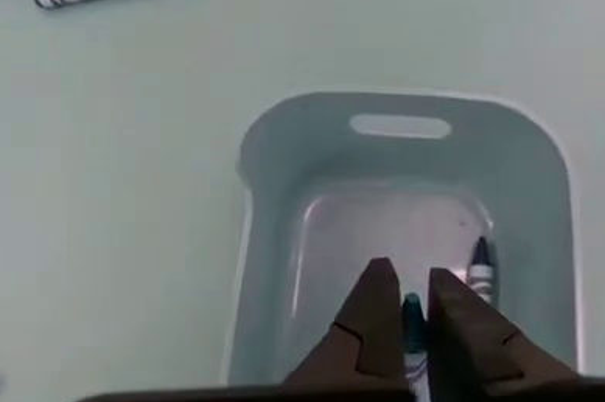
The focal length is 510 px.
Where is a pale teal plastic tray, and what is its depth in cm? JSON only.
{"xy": [388, 174], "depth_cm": 20.5}
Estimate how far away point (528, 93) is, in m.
0.222
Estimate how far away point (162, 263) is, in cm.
20.7
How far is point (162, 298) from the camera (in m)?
0.203
